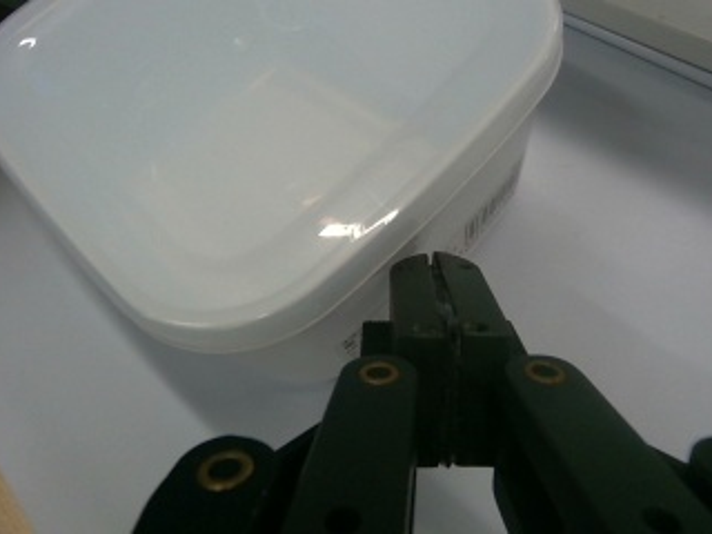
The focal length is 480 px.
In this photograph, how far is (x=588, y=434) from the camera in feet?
0.19

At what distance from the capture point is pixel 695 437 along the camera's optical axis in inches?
4.55

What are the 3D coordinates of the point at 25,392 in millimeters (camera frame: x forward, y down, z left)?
(160, 40, 105)

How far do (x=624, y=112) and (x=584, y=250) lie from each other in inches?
2.18

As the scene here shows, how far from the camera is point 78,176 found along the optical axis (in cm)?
10.7

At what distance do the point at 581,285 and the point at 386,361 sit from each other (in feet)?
0.29

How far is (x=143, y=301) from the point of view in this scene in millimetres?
91

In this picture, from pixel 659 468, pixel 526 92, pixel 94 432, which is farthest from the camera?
pixel 94 432

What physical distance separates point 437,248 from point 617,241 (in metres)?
0.07

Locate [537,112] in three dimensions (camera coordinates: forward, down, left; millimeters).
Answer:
(165, -54, -64)

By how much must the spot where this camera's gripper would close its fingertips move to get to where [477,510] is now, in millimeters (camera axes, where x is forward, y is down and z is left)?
(8, 53, -14)

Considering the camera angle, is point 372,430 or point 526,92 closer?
point 372,430

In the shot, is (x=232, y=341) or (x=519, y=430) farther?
(x=232, y=341)

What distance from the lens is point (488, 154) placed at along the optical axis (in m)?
0.10

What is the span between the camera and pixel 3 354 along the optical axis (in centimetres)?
16.7

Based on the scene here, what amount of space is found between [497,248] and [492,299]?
6.4cm

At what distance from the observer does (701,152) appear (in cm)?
14.7

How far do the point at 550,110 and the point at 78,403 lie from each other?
0.18 m

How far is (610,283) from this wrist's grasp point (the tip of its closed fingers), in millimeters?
63

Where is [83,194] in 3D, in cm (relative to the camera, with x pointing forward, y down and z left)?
(10.5, -1.5, 5.7)

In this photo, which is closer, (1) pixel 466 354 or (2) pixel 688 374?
(1) pixel 466 354

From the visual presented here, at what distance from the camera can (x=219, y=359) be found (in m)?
0.15

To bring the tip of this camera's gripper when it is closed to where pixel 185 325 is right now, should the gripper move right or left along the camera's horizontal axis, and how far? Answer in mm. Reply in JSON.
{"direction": "left", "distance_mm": 46}

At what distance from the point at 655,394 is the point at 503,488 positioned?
2.84 inches

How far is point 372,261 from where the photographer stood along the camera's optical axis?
0.309ft

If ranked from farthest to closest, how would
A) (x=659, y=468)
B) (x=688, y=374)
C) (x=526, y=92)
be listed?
(x=688, y=374) > (x=526, y=92) > (x=659, y=468)

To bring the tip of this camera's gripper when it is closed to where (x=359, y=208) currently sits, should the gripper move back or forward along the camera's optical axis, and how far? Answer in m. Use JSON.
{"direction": "back", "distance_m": 0.021}
